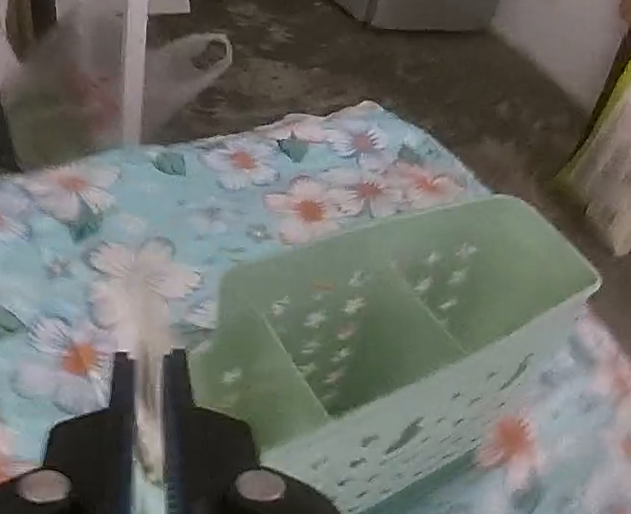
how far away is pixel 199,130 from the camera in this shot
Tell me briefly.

Close to 1247 millimeters.

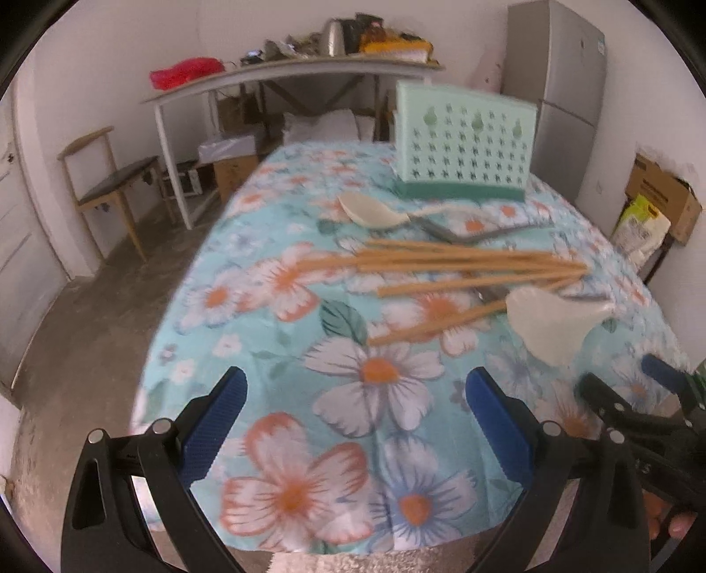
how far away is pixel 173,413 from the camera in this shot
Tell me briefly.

Close to 112 millimeters.

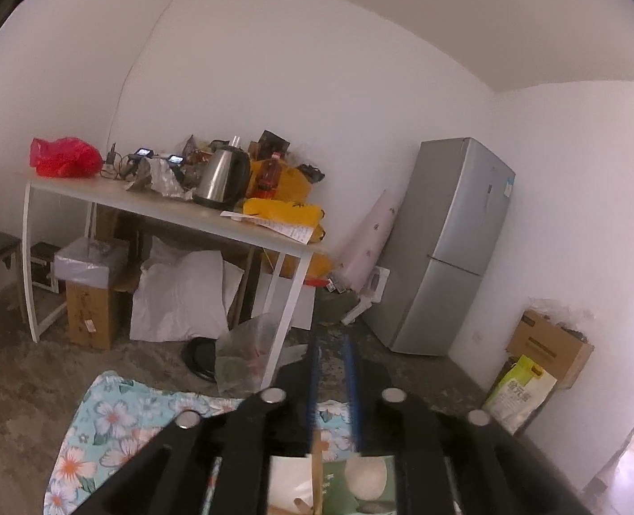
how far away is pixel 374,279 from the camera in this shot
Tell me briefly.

Close to 2140 millimeters.

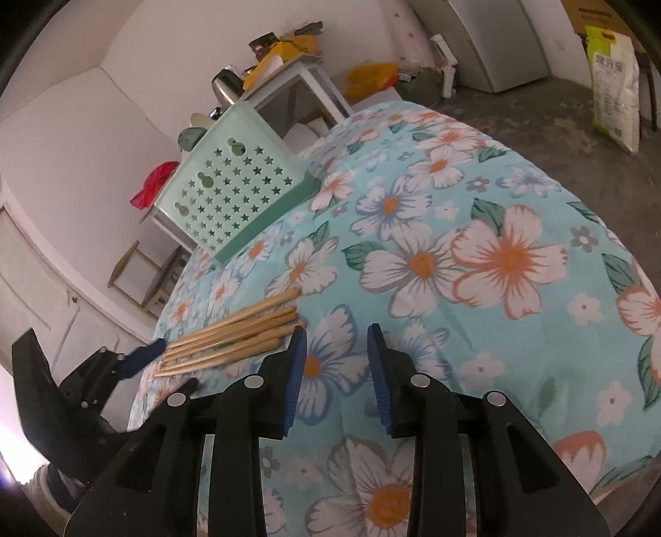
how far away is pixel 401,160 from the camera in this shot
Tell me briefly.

Close to 220 millimeters.

